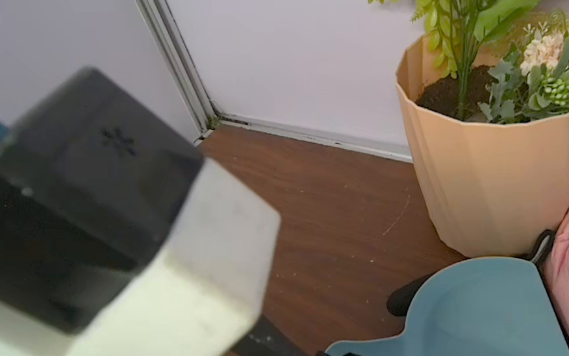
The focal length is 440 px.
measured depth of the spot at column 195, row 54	31 inches.
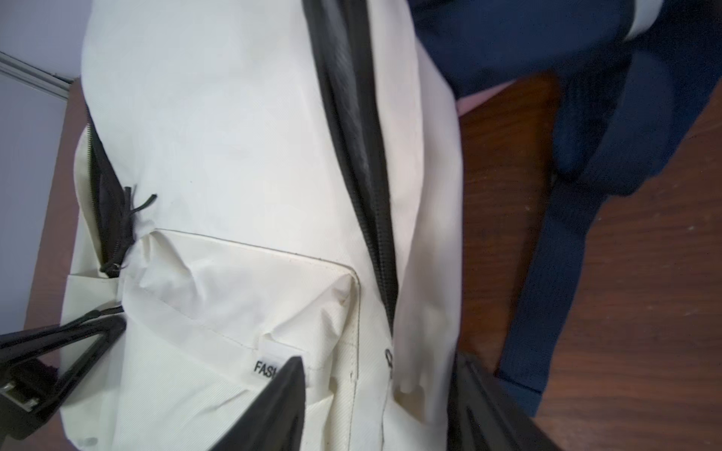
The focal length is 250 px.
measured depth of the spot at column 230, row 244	7 inches.
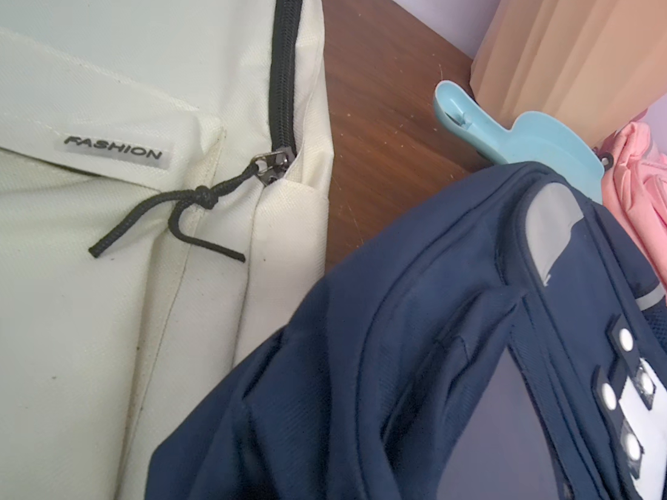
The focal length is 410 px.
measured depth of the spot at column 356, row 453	3 inches.
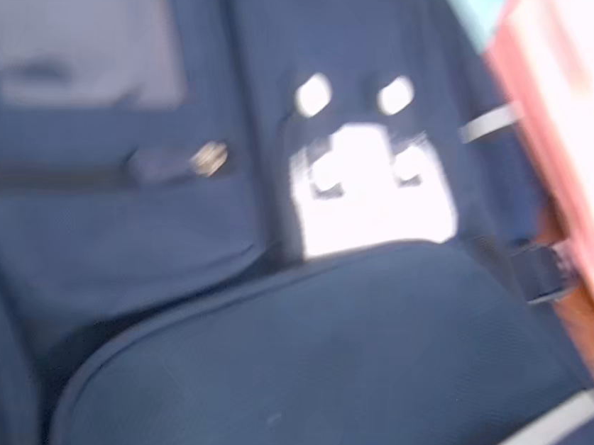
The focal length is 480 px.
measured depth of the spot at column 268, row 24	9 inches.
